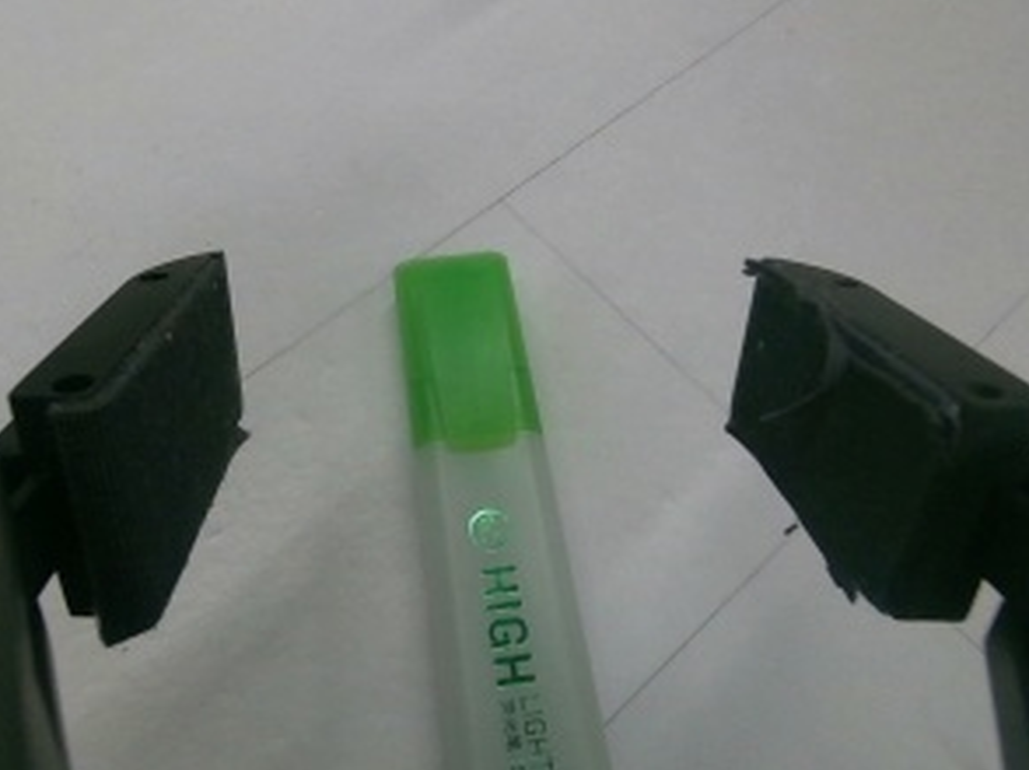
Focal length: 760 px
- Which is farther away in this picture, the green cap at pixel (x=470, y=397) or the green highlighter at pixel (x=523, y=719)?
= green cap
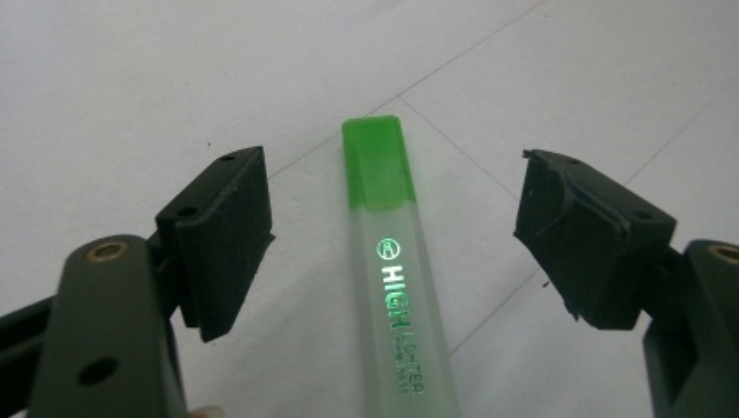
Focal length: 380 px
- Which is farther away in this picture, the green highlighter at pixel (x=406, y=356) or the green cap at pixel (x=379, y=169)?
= green cap
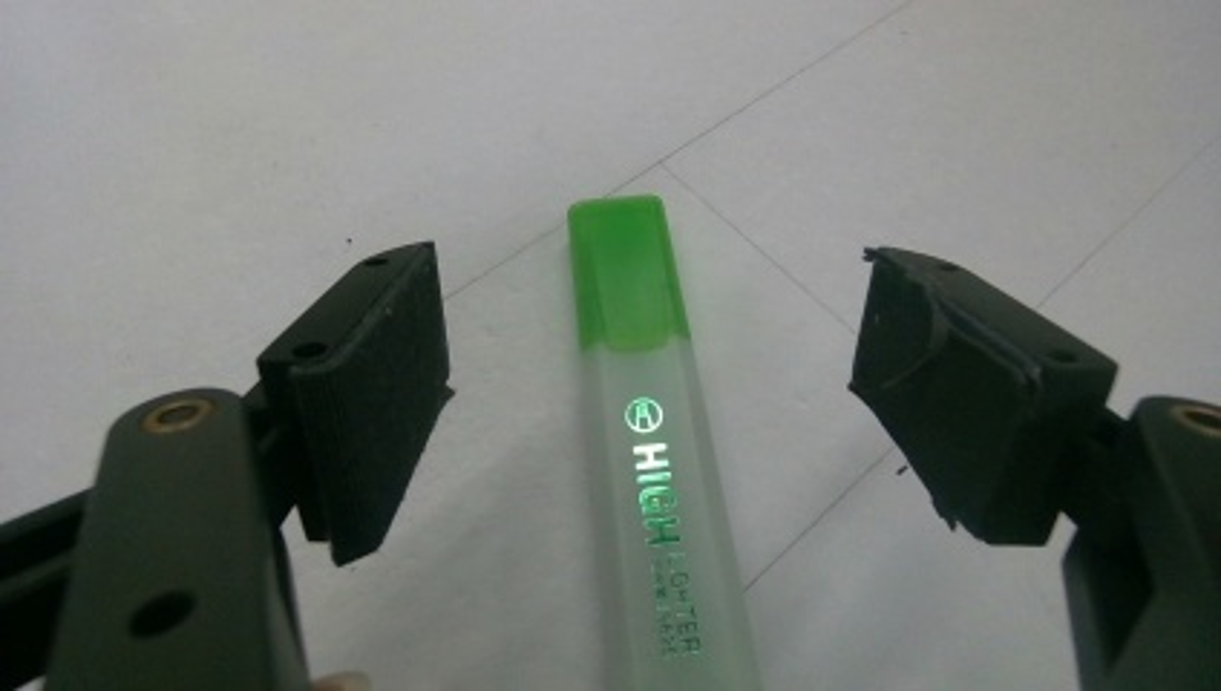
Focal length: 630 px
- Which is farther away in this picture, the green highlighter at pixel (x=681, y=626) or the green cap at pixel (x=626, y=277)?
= green cap
